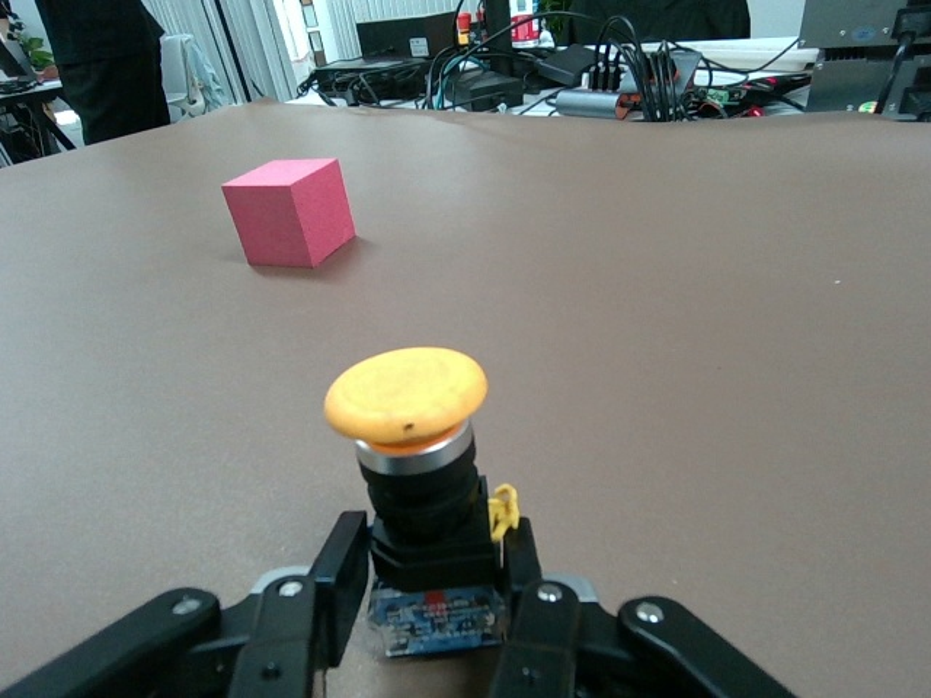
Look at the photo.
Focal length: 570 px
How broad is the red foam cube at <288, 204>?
8.0 centimeters
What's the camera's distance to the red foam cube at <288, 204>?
36.8 centimeters
